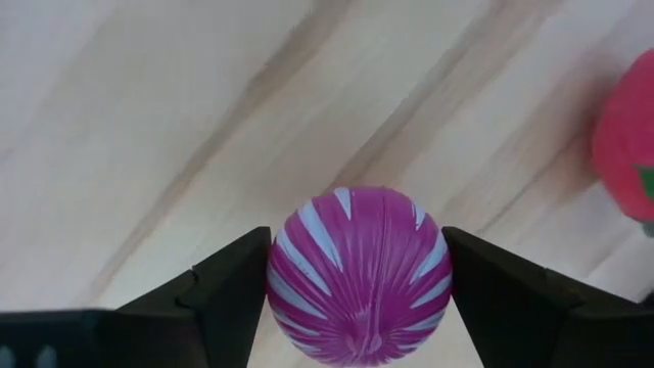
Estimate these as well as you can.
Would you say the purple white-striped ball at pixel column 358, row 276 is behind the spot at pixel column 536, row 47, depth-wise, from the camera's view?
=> Nope
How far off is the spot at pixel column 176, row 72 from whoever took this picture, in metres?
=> 0.113 metres
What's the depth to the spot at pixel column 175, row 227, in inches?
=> 5.1 inches
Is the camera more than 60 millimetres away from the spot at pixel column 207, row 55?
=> Yep
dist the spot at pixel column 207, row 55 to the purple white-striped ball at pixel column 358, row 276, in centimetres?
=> 8.9 centimetres
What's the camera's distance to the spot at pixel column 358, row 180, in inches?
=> 5.3 inches
